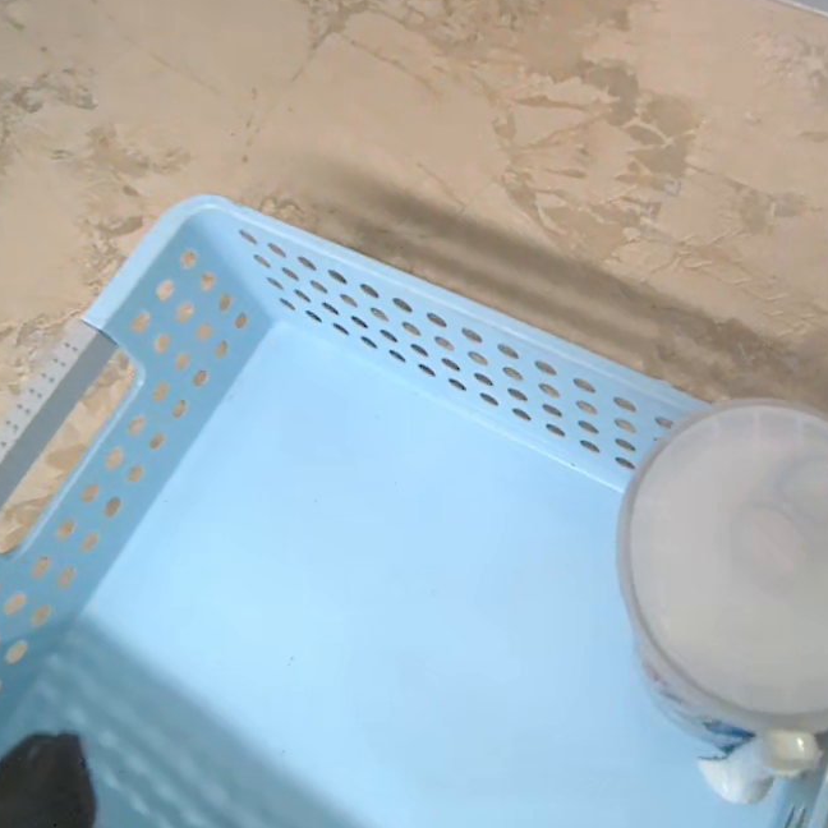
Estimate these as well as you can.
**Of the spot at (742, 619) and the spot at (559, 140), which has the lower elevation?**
spot at (559, 140)

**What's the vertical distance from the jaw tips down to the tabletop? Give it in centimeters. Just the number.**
23.4

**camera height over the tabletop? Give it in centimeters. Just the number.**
34.0

